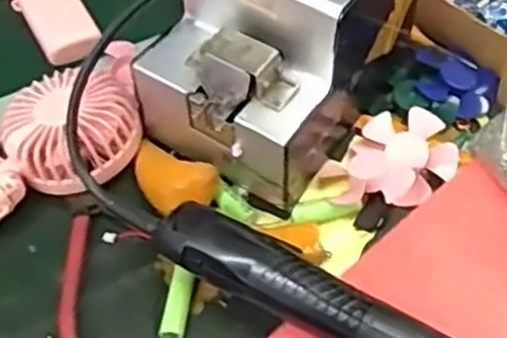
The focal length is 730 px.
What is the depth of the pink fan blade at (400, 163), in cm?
53.0
